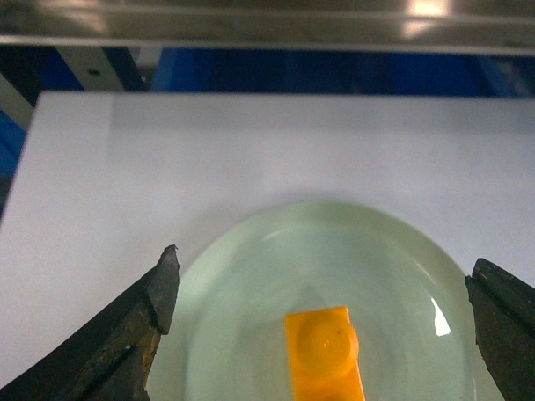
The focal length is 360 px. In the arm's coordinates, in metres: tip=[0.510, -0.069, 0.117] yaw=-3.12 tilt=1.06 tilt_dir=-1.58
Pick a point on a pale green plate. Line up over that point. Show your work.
Pale green plate: at (264, 233)
Spot straight below the gripper: (303, 318)
Offset right in the image ≈ -0.019 m
Offset up in the image ≈ 0.058 m
Image right, in the arm's axes = (cos(yaw), sin(yaw)) = (cos(-3.12), sin(-3.12)) = (-1.000, -0.022)
Image up, in the arm's axes = (-sin(yaw), cos(yaw)) = (0.022, -1.000)
Move = offset right · image right + offset up · image up = -0.019 · (-1.000, -0.022) + 0.058 · (0.022, -1.000) = (0.020, -0.058) m
Target = tip + move = (0.510, -0.069) + (0.020, -0.058) = (0.530, -0.127) m
Distance to move = √(0.020² + (-0.058)²) = 0.061 m
Lined up to begin with (within 0.02 m)? 0.061 ≥ 0.02, so no
